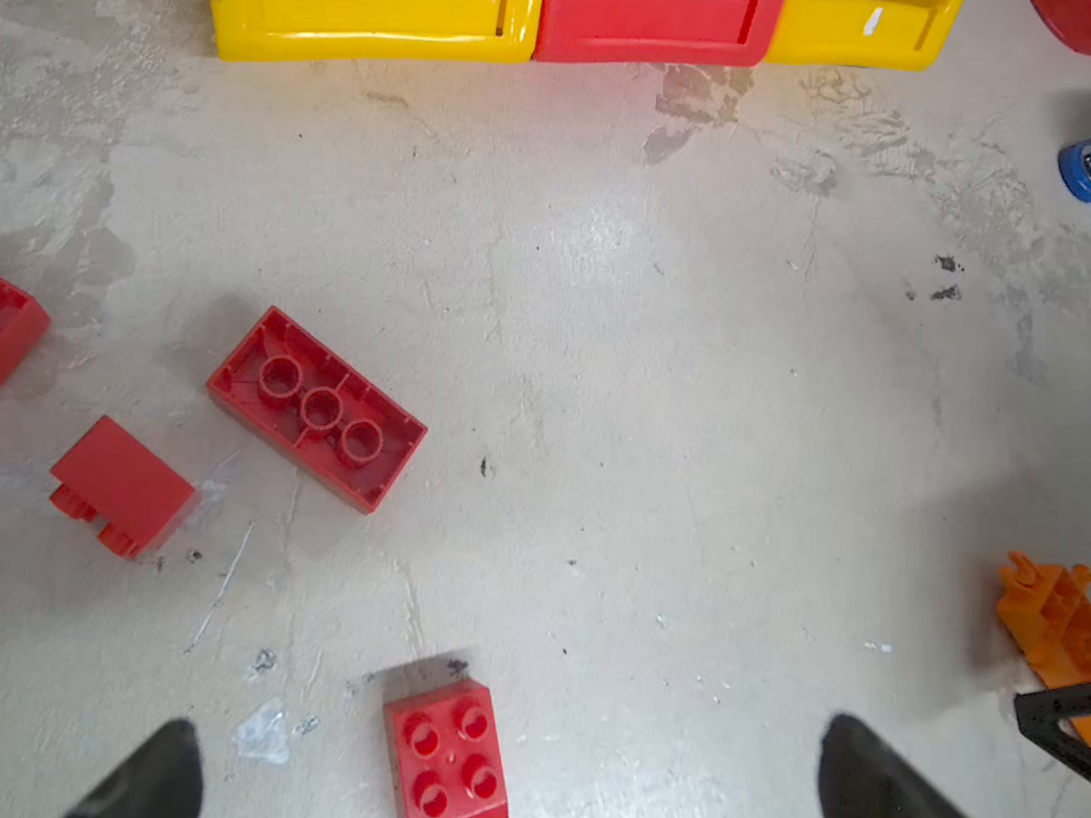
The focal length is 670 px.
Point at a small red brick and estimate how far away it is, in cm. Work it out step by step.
Location: (448, 775)
Endpoints: (401, 783), (503, 768)
Size in the image = √((503 − 401)² + (783 − 768)²) = 103 px
Real size ≈ 3.1 cm
Distance from the camera = focal length × real size ÷ size in the image = 670 × 3.1 ÷ 103 = 20.2 cm
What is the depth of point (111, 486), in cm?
18.4
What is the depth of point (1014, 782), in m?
0.304
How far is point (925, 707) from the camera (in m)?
0.297
